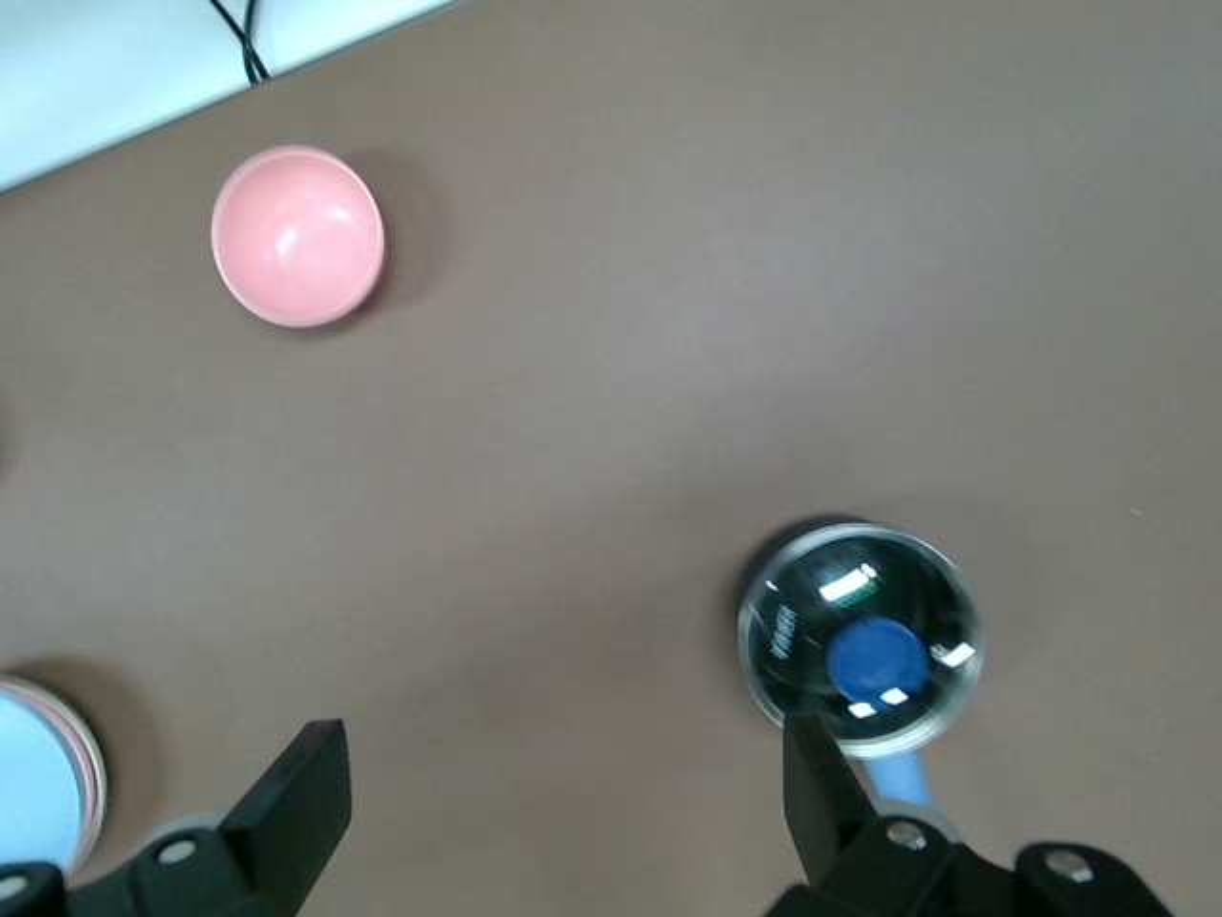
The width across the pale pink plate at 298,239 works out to thirteen centimetres.
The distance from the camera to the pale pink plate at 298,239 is sixty-one centimetres.
